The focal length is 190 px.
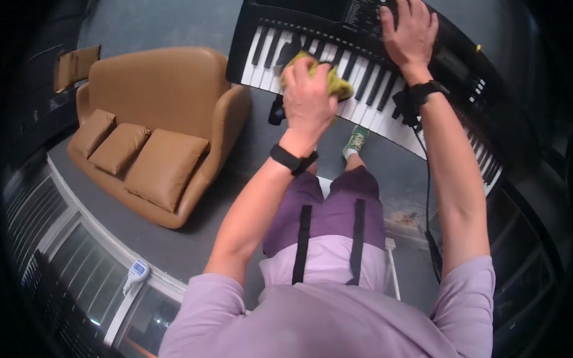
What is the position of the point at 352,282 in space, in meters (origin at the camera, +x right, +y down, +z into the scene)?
(0.149, 0.237, 0.369)

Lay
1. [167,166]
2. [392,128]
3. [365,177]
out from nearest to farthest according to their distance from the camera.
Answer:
[392,128] < [365,177] < [167,166]

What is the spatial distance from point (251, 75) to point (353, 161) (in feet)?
2.837

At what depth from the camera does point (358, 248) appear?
1.515 feet

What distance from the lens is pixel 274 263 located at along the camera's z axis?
50.8cm

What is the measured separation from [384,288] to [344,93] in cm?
49.8

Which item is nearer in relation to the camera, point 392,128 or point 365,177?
point 392,128

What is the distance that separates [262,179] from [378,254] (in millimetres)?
393

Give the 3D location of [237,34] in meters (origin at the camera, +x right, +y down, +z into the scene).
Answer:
(-0.109, -0.312, 0.313)

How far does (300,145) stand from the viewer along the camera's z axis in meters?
0.311

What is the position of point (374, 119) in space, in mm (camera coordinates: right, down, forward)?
(187, -127, 361)

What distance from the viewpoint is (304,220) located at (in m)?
0.573

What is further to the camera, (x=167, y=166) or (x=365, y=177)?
(x=167, y=166)

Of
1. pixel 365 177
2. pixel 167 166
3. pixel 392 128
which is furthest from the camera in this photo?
pixel 167 166

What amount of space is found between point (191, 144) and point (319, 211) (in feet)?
2.624

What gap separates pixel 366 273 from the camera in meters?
0.413

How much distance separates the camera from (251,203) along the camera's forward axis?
31.5 centimetres

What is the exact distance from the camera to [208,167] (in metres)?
0.911

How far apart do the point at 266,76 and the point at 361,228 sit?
0.478 m

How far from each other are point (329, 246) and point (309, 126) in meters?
0.329

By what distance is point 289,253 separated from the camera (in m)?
0.515

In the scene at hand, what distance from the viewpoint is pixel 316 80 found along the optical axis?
277mm
